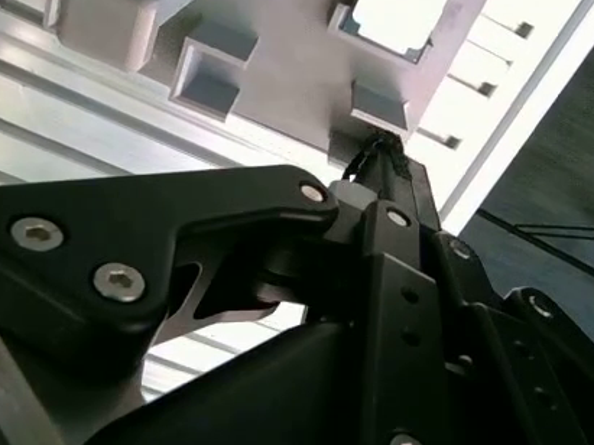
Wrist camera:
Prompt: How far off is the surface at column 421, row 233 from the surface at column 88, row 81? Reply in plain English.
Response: Looks like 11.5 inches.

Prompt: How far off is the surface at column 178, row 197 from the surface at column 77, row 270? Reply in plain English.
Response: Looks like 1.0 inches.

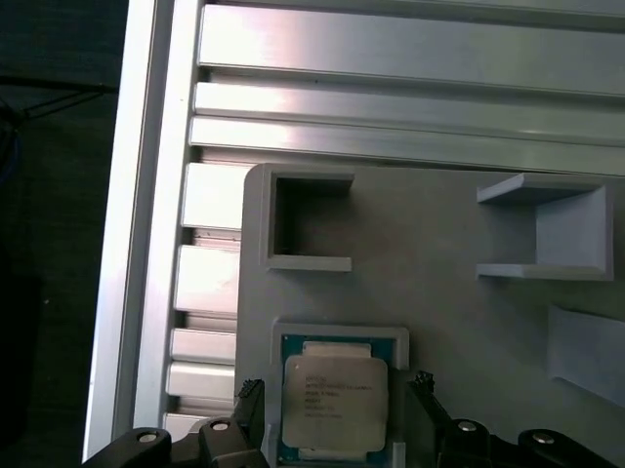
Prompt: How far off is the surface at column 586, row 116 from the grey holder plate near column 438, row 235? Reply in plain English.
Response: Looks like 3.7 inches.

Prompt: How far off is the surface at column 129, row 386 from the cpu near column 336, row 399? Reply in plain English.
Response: Looks like 4.0 inches.

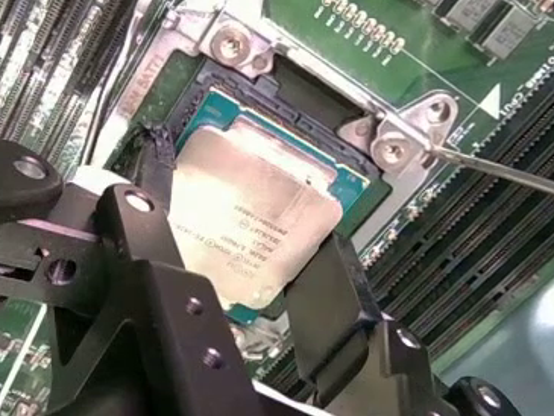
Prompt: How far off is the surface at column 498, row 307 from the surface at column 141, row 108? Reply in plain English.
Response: Looks like 4.6 inches.

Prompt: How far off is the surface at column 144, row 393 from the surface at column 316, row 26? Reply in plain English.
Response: Looks like 3.7 inches.

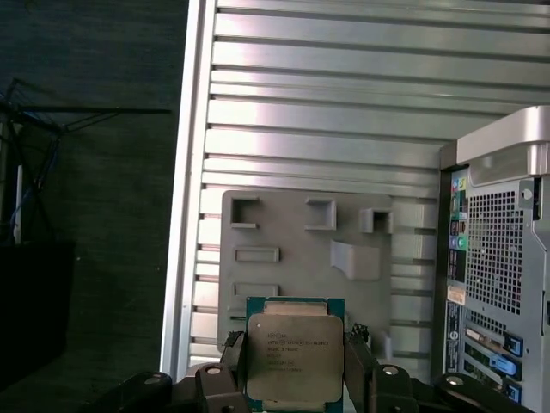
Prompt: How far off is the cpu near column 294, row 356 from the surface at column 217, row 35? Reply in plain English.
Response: Looks like 17.2 inches.

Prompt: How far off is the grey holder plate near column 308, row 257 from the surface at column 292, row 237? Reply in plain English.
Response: Looks like 1.3 inches.

